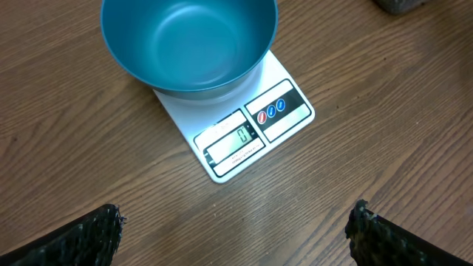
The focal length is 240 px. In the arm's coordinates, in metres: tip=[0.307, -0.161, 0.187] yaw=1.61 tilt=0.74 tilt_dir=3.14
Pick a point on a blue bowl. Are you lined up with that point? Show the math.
Blue bowl: pixel (188, 44)
Spot straight below the gripper: (229, 207)
Offset right in the image ~ -0.054 m
Offset up in the image ~ 0.186 m
Image right, in the arm's axes = (cos(yaw), sin(yaw)) = (cos(1.61), sin(1.61)) = (-0.039, 0.999)
Image up, in the arm's axes = (-sin(yaw), cos(yaw)) = (-0.999, -0.039)
Move = offset right * image right + offset up * image up = -0.054 * (-0.039, 0.999) + 0.186 * (-0.999, -0.039) = (-0.184, -0.061) m
New position = tip + move = (0.307, -0.161) + (-0.184, -0.061) = (0.123, -0.222) m
Distance to move = sqrt((-0.184)**2 + (-0.061)**2) = 0.194 m
Lined up (within 0.02 m)? 0.194 >= 0.02, so no
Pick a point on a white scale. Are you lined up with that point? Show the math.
White scale: pixel (233, 125)
Spot straight below the gripper: (229, 207)
Offset right in the image ~ 0.004 m
Offset up in the image ~ 0.093 m
Image right, in the arm's axes = (cos(yaw), sin(yaw)) = (cos(1.61), sin(1.61)) = (-0.039, 0.999)
Image up, in the arm's axes = (-sin(yaw), cos(yaw)) = (-0.999, -0.039)
Move = offset right * image right + offset up * image up = 0.004 * (-0.039, 0.999) + 0.093 * (-0.999, -0.039) = (-0.093, 0.000) m
New position = tip + move = (0.307, -0.161) + (-0.093, 0.000) = (0.214, -0.161) m
Distance to move = sqrt((-0.093)**2 + 0.000**2) = 0.093 m
Lined up (within 0.02 m)? 0.093 >= 0.02, so no
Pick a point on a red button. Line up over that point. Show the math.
Red button: pixel (261, 115)
Spot straight below the gripper: (229, 207)
Offset right in the image ~ 0.037 m
Offset up in the image ~ 0.108 m
Image right, in the arm's axes = (cos(yaw), sin(yaw)) = (cos(1.61), sin(1.61)) = (-0.039, 0.999)
Image up, in the arm's axes = (-sin(yaw), cos(yaw)) = (-0.999, -0.039)
Move = offset right * image right + offset up * image up = 0.037 * (-0.039, 0.999) + 0.108 * (-0.999, -0.039) = (-0.109, 0.033) m
New position = tip + move = (0.307, -0.161) + (-0.109, 0.033) = (0.198, -0.128) m
Distance to move = sqrt((-0.109)**2 + 0.033**2) = 0.114 m
Lined up to begin with (within 0.02 m)? 0.114 >= 0.02, so no
